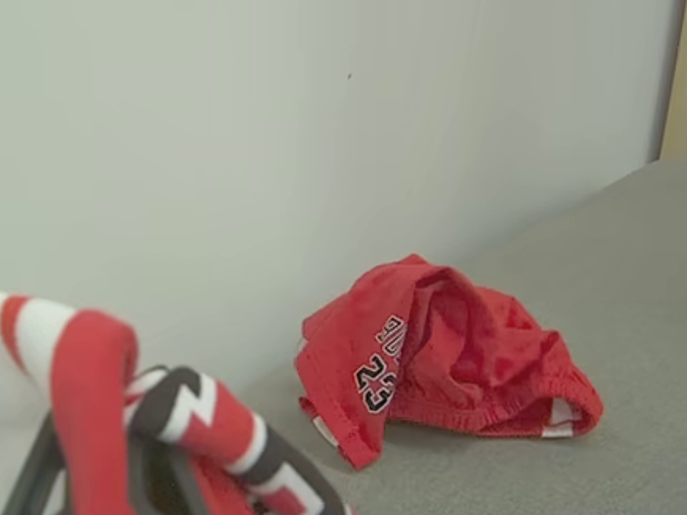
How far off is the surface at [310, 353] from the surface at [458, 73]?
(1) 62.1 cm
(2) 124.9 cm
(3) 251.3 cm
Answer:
(1)
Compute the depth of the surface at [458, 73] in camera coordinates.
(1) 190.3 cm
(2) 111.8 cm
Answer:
(2)
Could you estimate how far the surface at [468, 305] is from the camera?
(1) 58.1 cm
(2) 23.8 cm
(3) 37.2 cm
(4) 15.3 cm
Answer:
(1)
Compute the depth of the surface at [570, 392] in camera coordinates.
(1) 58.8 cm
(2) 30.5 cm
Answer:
(1)
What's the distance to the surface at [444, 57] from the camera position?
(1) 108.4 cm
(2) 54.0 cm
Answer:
(1)
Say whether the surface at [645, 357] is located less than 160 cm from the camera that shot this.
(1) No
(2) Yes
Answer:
(2)
